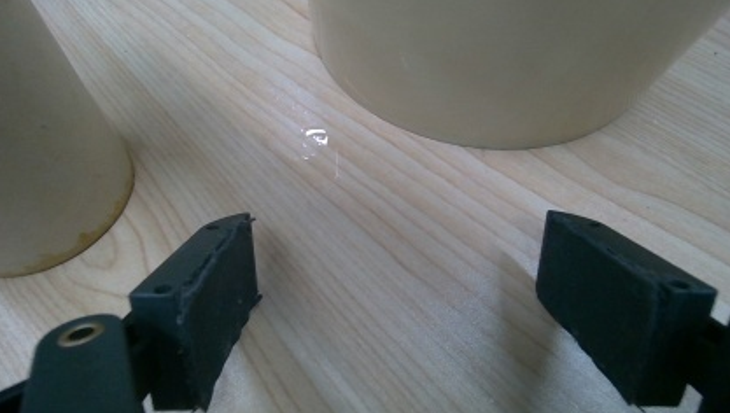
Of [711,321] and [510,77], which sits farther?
[510,77]

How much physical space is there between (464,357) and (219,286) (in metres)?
0.06

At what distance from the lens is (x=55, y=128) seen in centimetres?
8.7

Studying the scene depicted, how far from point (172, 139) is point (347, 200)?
0.211ft

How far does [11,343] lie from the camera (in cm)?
9.5

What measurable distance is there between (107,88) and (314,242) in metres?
0.10

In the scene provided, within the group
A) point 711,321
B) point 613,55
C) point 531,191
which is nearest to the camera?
point 711,321

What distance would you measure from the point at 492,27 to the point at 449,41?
1.1 cm

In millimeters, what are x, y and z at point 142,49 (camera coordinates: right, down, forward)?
(-88, -62, 150)

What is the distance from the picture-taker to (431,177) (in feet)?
0.40

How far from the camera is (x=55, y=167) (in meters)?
0.09

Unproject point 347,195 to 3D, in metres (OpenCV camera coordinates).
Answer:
(-0.005, -0.003, 0.117)

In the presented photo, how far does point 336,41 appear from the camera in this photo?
123 mm

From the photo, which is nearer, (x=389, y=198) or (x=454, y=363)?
(x=454, y=363)

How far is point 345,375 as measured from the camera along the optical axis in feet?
0.30

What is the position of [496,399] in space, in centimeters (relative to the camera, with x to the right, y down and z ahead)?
(3.1, 4.6, 9.0)

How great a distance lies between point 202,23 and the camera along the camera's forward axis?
0.517 ft

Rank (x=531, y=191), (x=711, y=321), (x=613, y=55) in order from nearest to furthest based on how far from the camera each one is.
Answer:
(x=711, y=321) → (x=613, y=55) → (x=531, y=191)

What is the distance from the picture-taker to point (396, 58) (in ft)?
0.35

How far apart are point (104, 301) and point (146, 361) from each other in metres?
0.06

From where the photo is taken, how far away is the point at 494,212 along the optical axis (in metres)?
0.12

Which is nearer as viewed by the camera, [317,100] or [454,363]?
[454,363]

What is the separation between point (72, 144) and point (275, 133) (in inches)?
2.21
